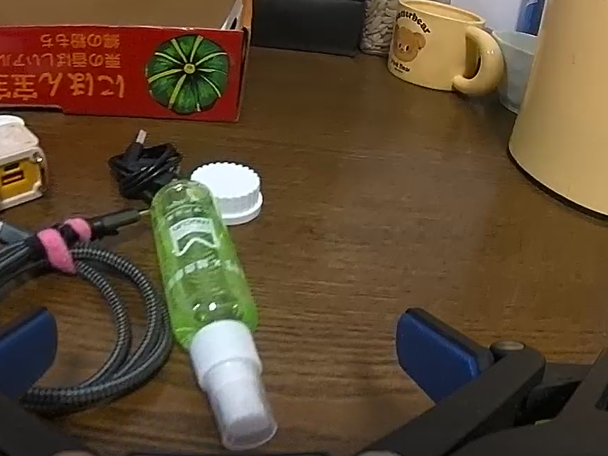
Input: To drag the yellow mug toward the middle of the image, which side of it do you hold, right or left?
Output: Left.
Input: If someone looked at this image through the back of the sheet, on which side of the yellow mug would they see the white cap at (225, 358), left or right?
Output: Right.
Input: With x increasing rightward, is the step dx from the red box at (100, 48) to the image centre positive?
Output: Yes.
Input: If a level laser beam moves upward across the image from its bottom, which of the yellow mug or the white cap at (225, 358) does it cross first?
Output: The white cap.
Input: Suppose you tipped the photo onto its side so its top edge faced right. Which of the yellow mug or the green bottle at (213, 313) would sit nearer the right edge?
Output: The yellow mug.
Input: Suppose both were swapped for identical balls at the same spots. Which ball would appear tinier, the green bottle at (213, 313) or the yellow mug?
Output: The yellow mug.
